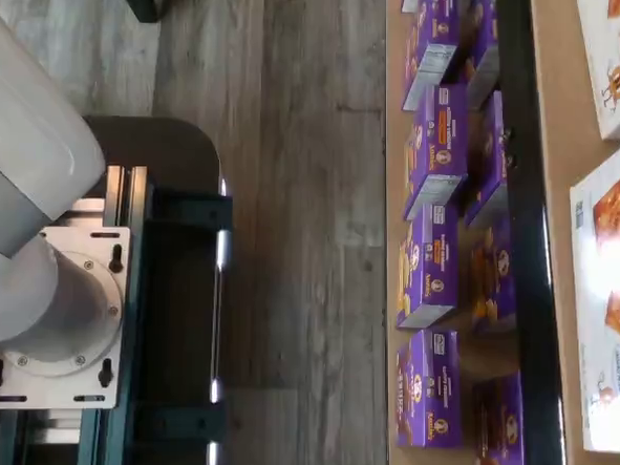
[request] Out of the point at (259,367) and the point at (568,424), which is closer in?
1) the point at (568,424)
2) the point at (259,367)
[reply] 1
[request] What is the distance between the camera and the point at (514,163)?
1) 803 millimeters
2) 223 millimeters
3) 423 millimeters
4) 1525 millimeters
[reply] 3
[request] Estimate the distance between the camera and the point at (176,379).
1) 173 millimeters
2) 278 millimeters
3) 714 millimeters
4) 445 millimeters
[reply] 3
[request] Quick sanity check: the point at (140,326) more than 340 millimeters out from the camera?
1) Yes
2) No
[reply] 1
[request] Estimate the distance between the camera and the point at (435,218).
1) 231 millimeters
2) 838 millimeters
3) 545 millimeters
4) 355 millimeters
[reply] 2
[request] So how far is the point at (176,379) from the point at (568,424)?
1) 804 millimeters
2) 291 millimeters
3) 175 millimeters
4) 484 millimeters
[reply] 4
